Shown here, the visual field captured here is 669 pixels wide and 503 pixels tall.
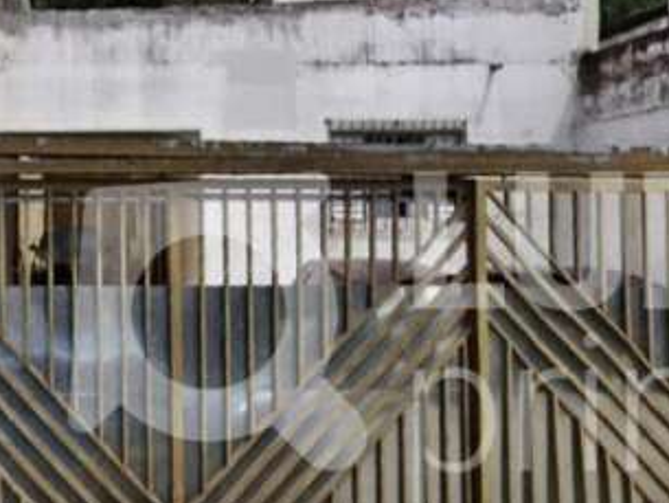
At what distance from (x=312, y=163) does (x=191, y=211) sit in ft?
1.76

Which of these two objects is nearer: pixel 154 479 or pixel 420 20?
pixel 154 479

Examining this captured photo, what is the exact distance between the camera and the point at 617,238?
10.4ft

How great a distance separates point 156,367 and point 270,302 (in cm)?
45

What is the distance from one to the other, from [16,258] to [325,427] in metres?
1.41

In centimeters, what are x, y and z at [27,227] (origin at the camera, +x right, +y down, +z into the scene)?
(-114, -8, 364)

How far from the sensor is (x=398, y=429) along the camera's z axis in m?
3.16

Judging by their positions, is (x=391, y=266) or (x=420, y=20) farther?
(x=420, y=20)

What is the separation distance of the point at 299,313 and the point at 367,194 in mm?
495

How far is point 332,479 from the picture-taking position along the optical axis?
10.3 feet

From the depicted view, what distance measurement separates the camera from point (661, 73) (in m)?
8.59

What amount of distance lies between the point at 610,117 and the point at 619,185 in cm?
684

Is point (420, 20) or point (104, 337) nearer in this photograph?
point (104, 337)

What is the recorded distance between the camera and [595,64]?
10080 mm

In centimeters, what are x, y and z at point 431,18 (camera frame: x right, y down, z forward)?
(116, -270, 1075)

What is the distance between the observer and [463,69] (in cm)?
1069

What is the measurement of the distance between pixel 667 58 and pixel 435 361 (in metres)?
6.40

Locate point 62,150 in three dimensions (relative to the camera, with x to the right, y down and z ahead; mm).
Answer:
(-892, -326, 3228)

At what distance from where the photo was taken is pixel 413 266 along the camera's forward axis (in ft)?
10.6

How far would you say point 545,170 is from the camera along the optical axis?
316 cm

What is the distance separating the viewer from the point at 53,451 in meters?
3.18
